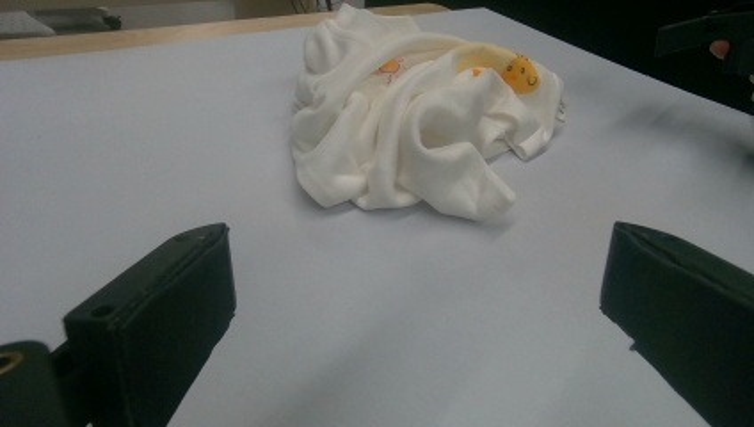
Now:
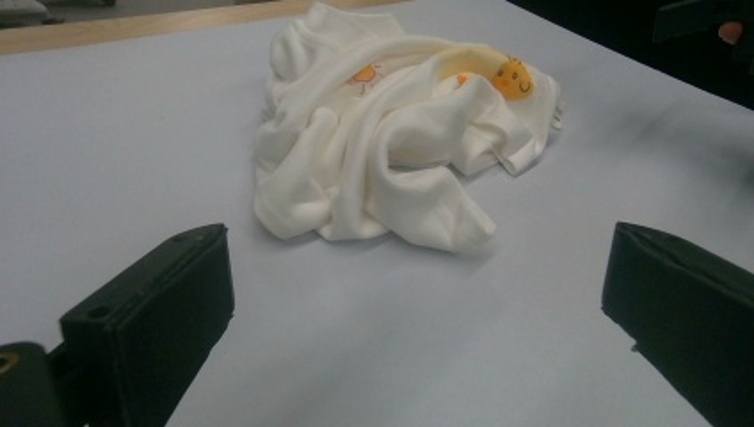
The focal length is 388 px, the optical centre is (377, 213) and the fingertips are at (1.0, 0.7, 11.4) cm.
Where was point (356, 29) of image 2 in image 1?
[382, 26]
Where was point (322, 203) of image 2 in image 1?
[358, 177]
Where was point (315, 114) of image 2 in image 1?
[351, 97]
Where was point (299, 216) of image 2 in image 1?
[339, 186]
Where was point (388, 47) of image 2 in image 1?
[411, 42]
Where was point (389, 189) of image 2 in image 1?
[422, 158]
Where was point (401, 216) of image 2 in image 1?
[431, 184]
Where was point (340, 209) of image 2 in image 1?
[376, 179]
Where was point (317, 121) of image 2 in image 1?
[353, 103]
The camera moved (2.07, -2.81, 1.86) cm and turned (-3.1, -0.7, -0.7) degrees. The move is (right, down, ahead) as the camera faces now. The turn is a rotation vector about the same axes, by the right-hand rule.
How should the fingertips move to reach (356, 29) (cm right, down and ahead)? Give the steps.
Same point in image 1: (382, 26)
Lens distortion: small
With the camera's turn undone = (382, 26) rotated by (3.1, 0.7, 0.7) degrees = (389, -1)
Parallax in x = 389 − 356 = 33 px
Pixels from centre = 389 − 377 = 12 px
Depth = (focal length × move right − pixels from centre × move ahead) / parallax = (388 × 2.07 − 12 × 1.86) / 33 = (803.16 − 22.32) / 33 = 780.84 / 33 = 23.7 cm
Right of the camera ≈ -1.3 cm
Down from the camera ≈ -11.4 cm
Offset = (right, down, depth) − fingertips = (-1.3, -11.4, 23.7) − (1.0, 0.7, 11.4) = (-2.3, -12.1, 12.3) cm
Between the fingers? no
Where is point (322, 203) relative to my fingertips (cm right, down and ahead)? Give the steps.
Same point in image 1: (358, 177)
Lens distortion: small
With the camera's turn undone = (358, 177) rotated by (3.1, 0.7, 0.7) degrees = (363, 156)
Parallax in y = 156 − 203 = -47 px
Pixels from centre = 156 − 213 = -57 px
Depth = (focal length × move down − pixels from centre × move ahead) / parallax = (388 × (-2.81) − (-57) × 1.86) / (-47) = (-1090.28 − (-106.02)) / (-47) = -984.26 / (-47) = 20.9 cm
Right of the camera = (x − centre x) × depth / focal length = (322 − 377) × 20.9 / 388 = -3.0 cm
Down from the camera = (y − centre y) × depth / focal length = (203 − 213) × 20.9 / 388 = -0.5 cm
Offset = (right, down, depth) − fingertips = (-3.0, -0.5, 20.9) − (1.0, 0.7, 11.4) = (-4.0, -1.2, 9.5) cm
Between the fingers? no
